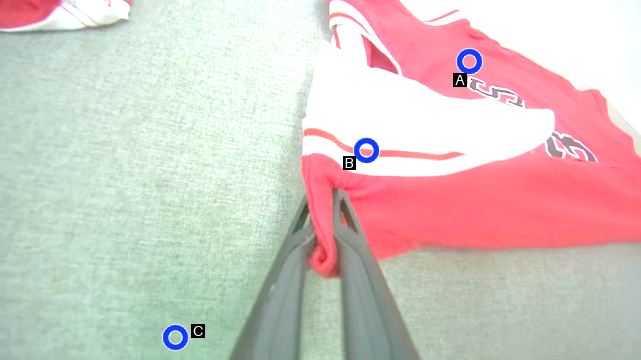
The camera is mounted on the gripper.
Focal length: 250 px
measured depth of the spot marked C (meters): 0.090
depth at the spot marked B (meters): 0.125
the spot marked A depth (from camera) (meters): 0.234
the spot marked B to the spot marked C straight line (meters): 0.115
